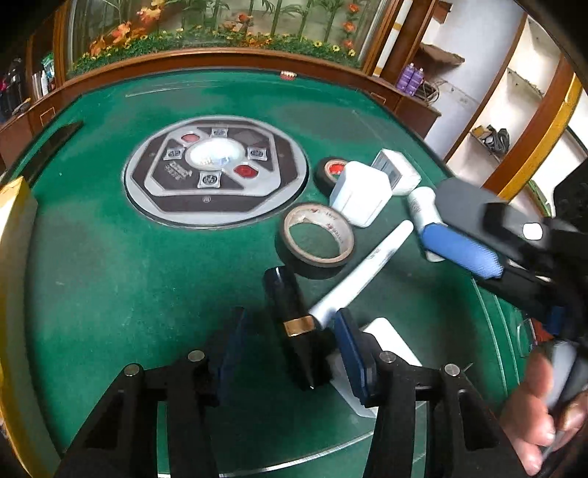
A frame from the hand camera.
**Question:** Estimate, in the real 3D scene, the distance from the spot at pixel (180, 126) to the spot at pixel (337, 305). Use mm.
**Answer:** 271 mm

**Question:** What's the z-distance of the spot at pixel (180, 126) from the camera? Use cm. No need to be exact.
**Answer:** 23 cm

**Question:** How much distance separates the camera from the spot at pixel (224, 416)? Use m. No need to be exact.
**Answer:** 0.10 m

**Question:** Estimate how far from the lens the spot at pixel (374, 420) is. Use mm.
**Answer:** 109 mm

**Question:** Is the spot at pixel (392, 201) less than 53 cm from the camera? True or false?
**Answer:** true

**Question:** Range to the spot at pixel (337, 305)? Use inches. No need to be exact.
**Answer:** 5 in

